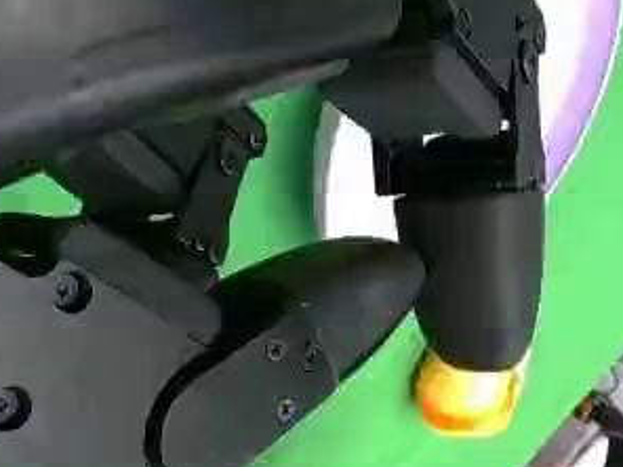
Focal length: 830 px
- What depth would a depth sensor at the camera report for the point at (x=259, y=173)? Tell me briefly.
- Around 30.8 cm.
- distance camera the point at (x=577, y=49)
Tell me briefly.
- I'd estimate 41.2 cm.
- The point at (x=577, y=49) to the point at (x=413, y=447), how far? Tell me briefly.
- Around 28.8 cm, point to point.
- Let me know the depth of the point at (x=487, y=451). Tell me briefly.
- Roughly 67.5 cm.
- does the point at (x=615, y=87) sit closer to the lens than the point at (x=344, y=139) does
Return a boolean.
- False
